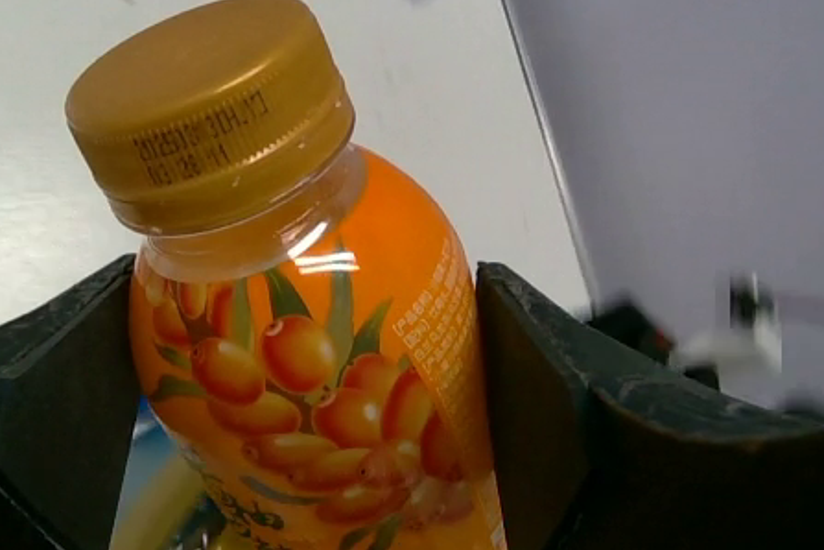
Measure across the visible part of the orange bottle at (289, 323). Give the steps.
Physical span: about 5.9 cm
Endpoints: (135, 366), (471, 273)
Span in the image = sqrt((471 - 135)^2 + (366 - 273)^2) = 349 px
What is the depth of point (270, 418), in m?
0.109
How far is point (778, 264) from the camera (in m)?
0.604
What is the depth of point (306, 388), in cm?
10.7
